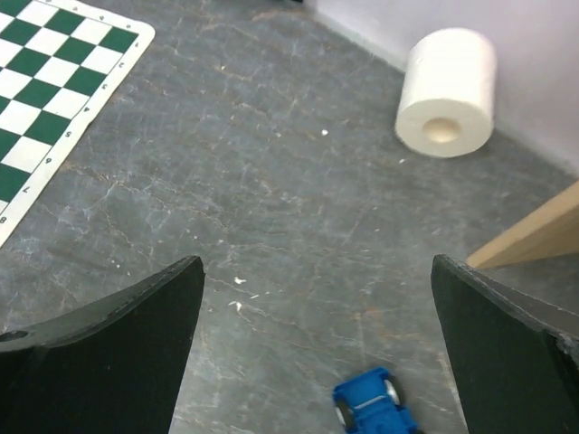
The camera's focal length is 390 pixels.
[request] If the bare white roll were nudged away from the picture's centre line, which way would it travel, left or right? Format: JSON
[reply] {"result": "right"}
[request] If you push the bare white roll toward the centre of the photo, on which side of it are you, left or right? Format: JSON
[reply] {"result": "right"}
